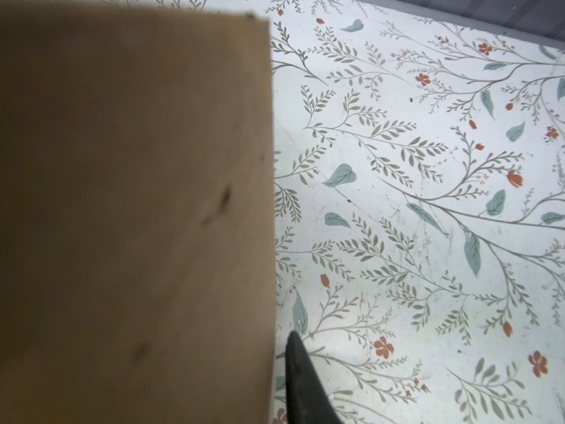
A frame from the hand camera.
the spot at pixel (x=379, y=30) z distance from camera (inches) ... 10.3
the spot at pixel (x=420, y=44) z distance from camera (inches) ... 10.4
the spot at pixel (x=454, y=234) z distance from camera (inches) ... 8.6
the spot at pixel (x=535, y=304) z distance from camera (inches) ... 8.3
the spot at pixel (x=465, y=49) z distance from camera (inches) ... 10.6
the spot at pixel (x=311, y=27) z distance from camera (inches) ... 9.9
depth to the spot at pixel (x=527, y=240) (inches) ... 8.8
